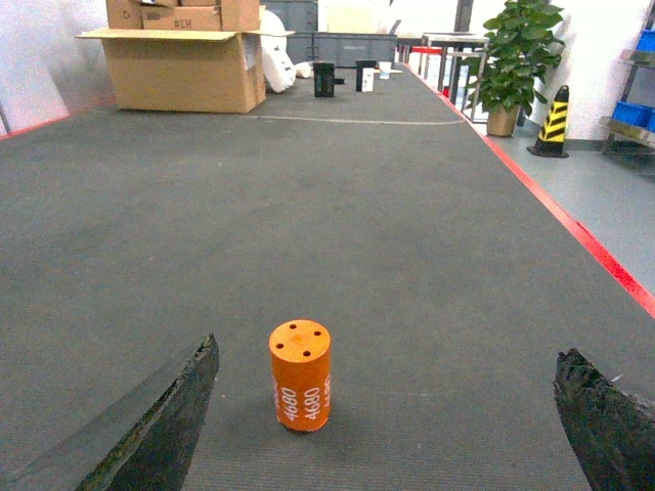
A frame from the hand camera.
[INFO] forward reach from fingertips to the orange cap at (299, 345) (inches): 5.8
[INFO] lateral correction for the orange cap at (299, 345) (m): 0.038 left
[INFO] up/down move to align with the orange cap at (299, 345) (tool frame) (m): 0.137 down
